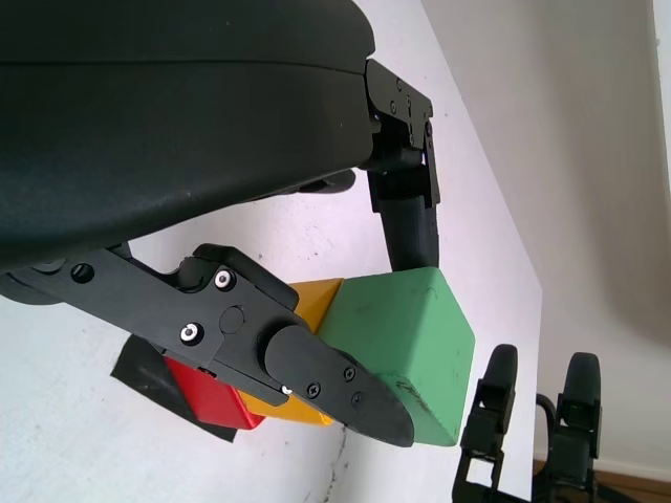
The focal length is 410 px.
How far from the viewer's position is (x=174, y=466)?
21.3 cm

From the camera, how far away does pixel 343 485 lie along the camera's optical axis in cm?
32.2

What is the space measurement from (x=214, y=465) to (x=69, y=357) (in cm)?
10.5

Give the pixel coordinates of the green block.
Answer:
(404, 334)

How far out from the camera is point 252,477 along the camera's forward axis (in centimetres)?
25.3

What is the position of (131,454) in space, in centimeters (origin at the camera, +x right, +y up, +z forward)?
(-9.7, -9.9, 19.5)

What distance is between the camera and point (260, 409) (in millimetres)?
190

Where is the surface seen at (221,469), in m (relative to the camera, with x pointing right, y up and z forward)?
(-0.065, -0.129, 0.236)

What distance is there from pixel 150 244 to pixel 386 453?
0.967ft

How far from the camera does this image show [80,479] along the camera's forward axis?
175 millimetres

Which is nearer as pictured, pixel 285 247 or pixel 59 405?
pixel 59 405

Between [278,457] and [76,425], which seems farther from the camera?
[278,457]

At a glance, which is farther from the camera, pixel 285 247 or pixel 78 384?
pixel 285 247

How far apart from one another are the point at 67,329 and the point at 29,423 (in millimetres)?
39

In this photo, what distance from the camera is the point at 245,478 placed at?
0.818ft

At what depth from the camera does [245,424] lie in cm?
20.0

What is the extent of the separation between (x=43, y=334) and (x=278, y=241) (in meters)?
0.136

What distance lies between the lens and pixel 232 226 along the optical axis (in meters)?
0.240
